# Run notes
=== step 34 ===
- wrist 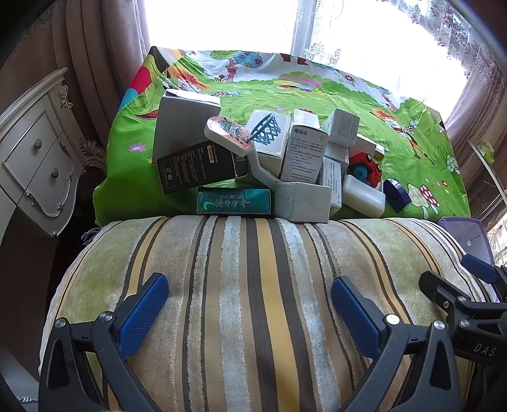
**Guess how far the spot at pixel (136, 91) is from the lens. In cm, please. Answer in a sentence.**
Seen from the camera, the spot at pixel (136, 91) lies at a depth of 24.3 centimetres.

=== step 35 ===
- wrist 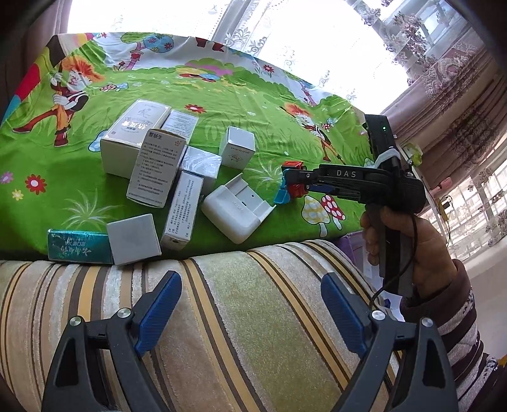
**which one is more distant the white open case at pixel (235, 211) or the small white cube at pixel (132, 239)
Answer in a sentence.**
Out of the white open case at pixel (235, 211) and the small white cube at pixel (132, 239), the one further from the camera is the white open case.

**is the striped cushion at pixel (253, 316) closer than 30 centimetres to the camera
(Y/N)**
Y

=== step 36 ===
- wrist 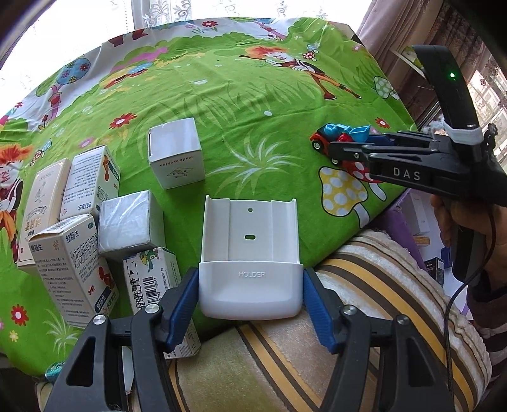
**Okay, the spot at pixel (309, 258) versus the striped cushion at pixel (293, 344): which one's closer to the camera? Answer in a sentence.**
Checking the spot at pixel (309, 258) against the striped cushion at pixel (293, 344), the one with less depth is the striped cushion at pixel (293, 344).

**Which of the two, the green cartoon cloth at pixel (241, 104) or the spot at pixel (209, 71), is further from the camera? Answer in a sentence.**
Between the spot at pixel (209, 71) and the green cartoon cloth at pixel (241, 104), the one that lies farther from the camera is the spot at pixel (209, 71).

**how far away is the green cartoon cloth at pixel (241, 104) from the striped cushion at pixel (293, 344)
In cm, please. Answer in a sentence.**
Taking depth into account, the striped cushion at pixel (293, 344) and the green cartoon cloth at pixel (241, 104) are 25.2 centimetres apart.

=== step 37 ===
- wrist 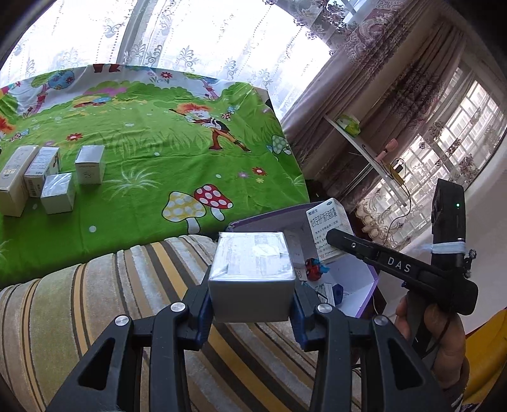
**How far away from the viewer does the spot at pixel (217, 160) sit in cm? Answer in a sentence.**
Looking through the camera, the spot at pixel (217, 160) is about 37.5 centimetres away.

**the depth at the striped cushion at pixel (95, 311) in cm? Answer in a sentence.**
Along the camera's viewing axis, the striped cushion at pixel (95, 311) is 9.3 centimetres out.

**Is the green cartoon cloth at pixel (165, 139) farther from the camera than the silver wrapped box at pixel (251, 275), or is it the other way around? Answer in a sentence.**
For the green cartoon cloth at pixel (165, 139) versus the silver wrapped box at pixel (251, 275), the deeper object is the green cartoon cloth.

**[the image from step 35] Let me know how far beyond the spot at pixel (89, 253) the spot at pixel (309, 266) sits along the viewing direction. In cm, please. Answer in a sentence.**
Taking the spot at pixel (89, 253) as the reference, the spot at pixel (309, 266) is farther away by 6.4 centimetres.

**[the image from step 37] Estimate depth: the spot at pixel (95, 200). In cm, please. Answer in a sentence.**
In camera coordinates, the spot at pixel (95, 200) has a depth of 20.4 centimetres.

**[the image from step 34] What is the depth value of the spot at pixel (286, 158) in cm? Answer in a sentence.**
Seen from the camera, the spot at pixel (286, 158) lies at a depth of 20.0 centimetres.

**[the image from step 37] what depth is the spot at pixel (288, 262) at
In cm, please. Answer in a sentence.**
In camera coordinates, the spot at pixel (288, 262) has a depth of 9.3 centimetres.

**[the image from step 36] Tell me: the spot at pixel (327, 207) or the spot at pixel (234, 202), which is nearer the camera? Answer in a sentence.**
Out of the spot at pixel (327, 207) and the spot at pixel (234, 202), closest to the camera is the spot at pixel (234, 202).

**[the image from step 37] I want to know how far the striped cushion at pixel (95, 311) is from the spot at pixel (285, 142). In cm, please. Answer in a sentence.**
The spot at pixel (285, 142) lies at a distance from the striped cushion at pixel (95, 311) of about 51.6 centimetres.

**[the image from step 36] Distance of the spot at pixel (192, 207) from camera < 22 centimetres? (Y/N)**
Y

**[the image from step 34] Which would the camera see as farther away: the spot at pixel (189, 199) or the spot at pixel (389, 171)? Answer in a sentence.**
Looking at the spot at pixel (189, 199) and the spot at pixel (389, 171), the one further back is the spot at pixel (389, 171).

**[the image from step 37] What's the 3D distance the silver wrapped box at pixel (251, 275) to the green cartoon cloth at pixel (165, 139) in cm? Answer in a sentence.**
The actual distance between the silver wrapped box at pixel (251, 275) and the green cartoon cloth at pixel (165, 139) is close to 35.8 centimetres.

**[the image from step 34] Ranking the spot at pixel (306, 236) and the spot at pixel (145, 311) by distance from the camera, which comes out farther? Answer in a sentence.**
Between the spot at pixel (306, 236) and the spot at pixel (145, 311), the object deeper in the scene is the spot at pixel (306, 236).

